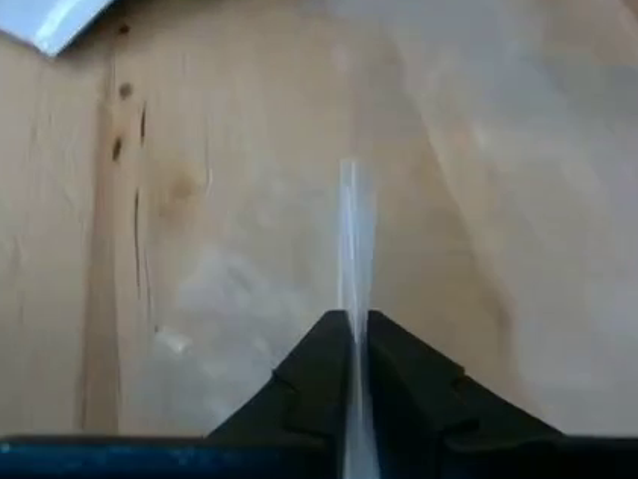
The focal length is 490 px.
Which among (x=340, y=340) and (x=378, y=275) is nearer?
(x=340, y=340)

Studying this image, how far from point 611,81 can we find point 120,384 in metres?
0.174

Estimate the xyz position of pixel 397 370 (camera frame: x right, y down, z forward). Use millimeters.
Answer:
(12, 20, 74)

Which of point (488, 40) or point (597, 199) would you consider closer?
point (597, 199)

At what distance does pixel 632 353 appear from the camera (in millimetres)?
121

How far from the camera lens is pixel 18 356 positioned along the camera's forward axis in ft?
0.362

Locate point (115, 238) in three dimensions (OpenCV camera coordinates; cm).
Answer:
(-5.3, 0.0, 12.6)

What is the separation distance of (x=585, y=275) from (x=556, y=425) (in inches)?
1.61

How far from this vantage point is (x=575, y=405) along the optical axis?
0.115 meters

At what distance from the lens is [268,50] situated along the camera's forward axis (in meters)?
0.160

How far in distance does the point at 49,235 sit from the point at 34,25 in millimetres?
75

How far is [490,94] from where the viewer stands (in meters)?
0.158

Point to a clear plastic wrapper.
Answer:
(349, 228)

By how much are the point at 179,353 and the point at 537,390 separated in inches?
3.31

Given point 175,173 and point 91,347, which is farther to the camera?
point 175,173

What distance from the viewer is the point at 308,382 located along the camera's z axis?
7.0 cm

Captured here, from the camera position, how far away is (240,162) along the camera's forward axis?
0.457 ft

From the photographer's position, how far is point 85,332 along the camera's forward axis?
0.114 metres
